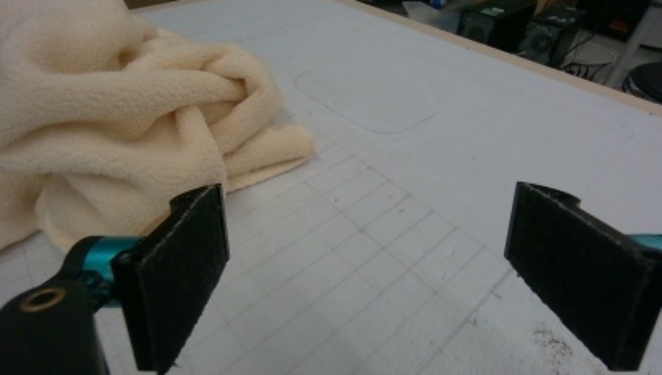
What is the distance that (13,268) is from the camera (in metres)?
0.196

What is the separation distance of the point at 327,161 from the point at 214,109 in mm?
90

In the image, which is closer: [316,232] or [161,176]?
[161,176]

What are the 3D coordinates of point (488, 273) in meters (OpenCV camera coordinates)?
(0.090, 0.049, 0.197)

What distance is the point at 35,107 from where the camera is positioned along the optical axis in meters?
0.163

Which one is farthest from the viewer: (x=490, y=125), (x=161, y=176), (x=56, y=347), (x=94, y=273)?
(x=490, y=125)

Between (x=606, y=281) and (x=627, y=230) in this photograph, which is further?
(x=627, y=230)

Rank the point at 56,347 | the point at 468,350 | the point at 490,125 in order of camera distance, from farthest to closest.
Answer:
1. the point at 490,125
2. the point at 468,350
3. the point at 56,347

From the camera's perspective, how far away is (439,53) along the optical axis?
424 mm

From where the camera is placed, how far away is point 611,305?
6.7cm

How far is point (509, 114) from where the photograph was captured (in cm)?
32.3

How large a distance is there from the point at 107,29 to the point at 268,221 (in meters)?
0.149

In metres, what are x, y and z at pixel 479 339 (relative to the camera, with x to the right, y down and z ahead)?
(0.073, 0.075, 0.170)

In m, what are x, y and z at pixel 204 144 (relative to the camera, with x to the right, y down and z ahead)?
(-0.073, -0.025, 0.202)

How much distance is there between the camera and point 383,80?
36.8cm

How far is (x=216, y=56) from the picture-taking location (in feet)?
0.735

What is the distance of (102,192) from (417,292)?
0.181 meters

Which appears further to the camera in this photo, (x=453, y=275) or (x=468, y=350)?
(x=453, y=275)

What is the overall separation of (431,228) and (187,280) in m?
0.173

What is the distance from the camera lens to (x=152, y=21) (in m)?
0.503

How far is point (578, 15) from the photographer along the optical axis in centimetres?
145.7

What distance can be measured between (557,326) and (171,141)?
0.233 metres

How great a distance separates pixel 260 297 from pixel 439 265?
10.3cm
